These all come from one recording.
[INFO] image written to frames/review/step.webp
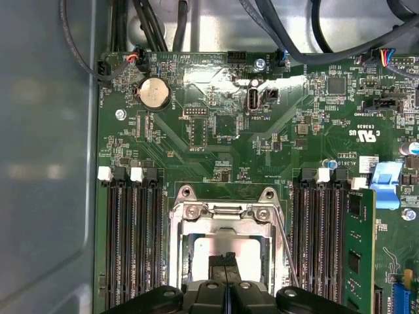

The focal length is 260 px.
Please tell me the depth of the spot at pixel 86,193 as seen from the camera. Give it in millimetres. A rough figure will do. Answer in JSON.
{"answer_mm": 170}
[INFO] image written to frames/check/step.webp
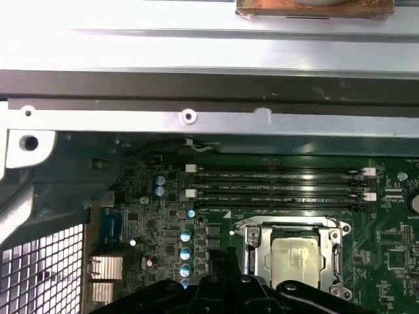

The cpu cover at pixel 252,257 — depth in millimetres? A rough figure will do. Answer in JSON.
{"answer_mm": 217}
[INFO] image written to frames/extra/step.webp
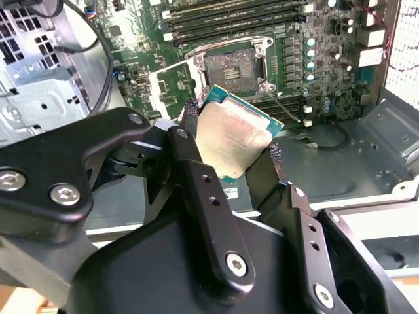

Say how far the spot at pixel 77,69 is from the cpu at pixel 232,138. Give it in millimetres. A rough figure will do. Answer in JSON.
{"answer_mm": 281}
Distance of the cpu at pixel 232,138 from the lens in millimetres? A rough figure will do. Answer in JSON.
{"answer_mm": 144}
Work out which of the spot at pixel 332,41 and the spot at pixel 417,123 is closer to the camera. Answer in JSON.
{"answer": "spot at pixel 417,123"}
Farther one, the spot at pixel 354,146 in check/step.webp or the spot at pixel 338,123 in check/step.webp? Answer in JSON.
{"answer": "spot at pixel 354,146 in check/step.webp"}
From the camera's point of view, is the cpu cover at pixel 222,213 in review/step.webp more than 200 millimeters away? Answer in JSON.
{"answer": false}
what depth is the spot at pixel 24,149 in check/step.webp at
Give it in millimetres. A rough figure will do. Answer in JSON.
{"answer_mm": 83}
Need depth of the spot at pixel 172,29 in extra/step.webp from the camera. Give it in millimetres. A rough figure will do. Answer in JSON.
{"answer_mm": 284}
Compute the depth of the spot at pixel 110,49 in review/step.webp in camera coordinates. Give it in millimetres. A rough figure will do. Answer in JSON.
{"answer_mm": 191}
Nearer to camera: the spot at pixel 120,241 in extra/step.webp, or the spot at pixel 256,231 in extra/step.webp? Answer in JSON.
{"answer": "spot at pixel 120,241 in extra/step.webp"}
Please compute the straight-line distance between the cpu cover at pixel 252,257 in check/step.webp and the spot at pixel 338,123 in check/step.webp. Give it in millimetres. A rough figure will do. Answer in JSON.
{"answer_mm": 166}
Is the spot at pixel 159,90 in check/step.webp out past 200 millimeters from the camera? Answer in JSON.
{"answer": false}
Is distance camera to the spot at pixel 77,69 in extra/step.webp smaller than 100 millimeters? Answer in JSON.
{"answer": false}
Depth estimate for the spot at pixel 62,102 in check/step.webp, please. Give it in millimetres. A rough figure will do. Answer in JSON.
{"answer_mm": 80}
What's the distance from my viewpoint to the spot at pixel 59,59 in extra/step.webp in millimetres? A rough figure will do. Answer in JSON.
{"answer_mm": 316}
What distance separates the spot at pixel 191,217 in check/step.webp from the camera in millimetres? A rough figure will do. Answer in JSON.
{"answer_mm": 224}
